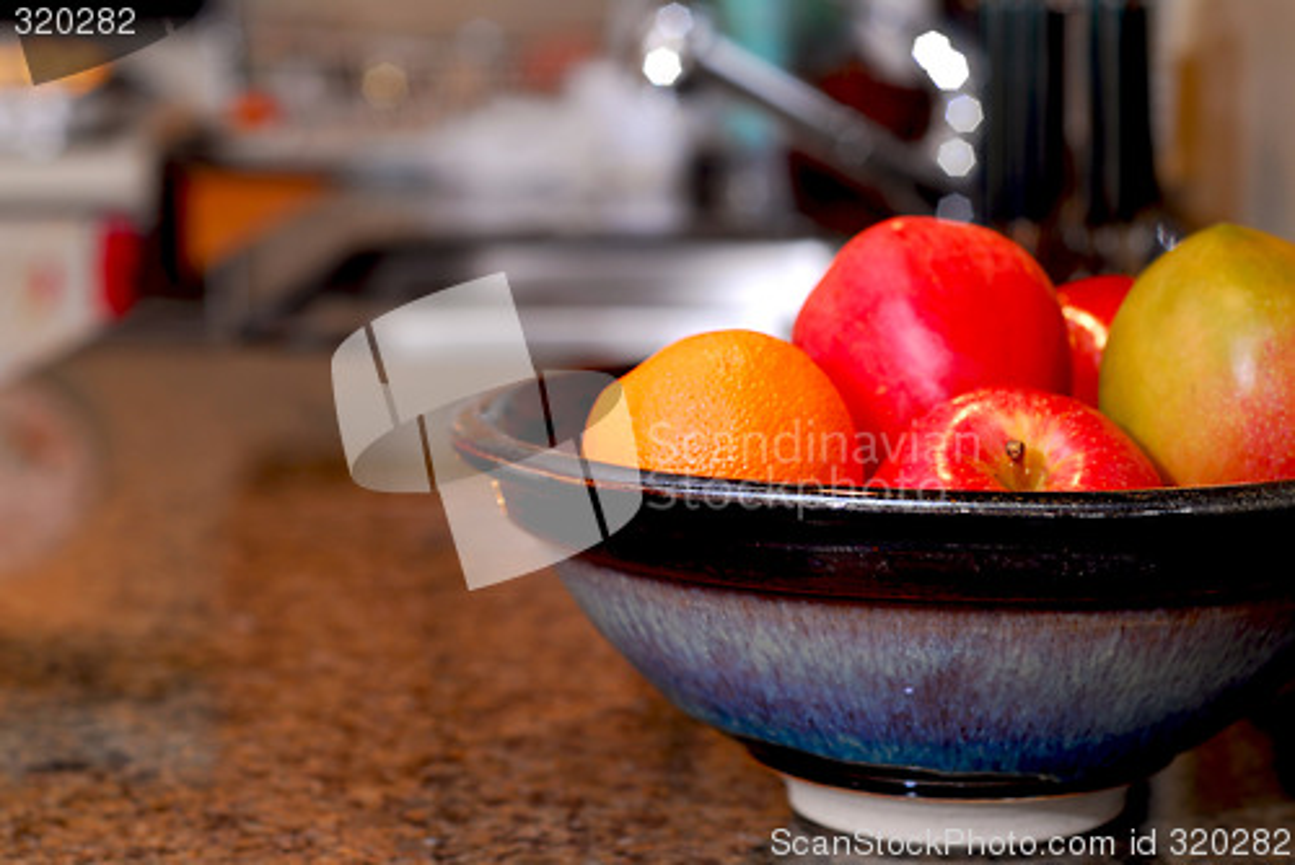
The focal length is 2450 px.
- The orange at pixel (x=729, y=415) or the kitchen sink at pixel (x=542, y=278), which one's closer?
- the orange
- How long would the orange at pixel (x=729, y=415) be if I held it up to a ruler?
- 7.4 cm
- What would a ruler say the bowl foot at pixel (x=954, y=814) is, lengthwise?
- 9.1 cm
- So how far is the kitchen sink at pixel (x=542, y=278) from the bowl foot at pixel (x=954, y=814)?
- 150.3 cm
- Along the viewing direction, how far away is the red apple at pixel (x=1016, y=446)?
- 65.3 cm
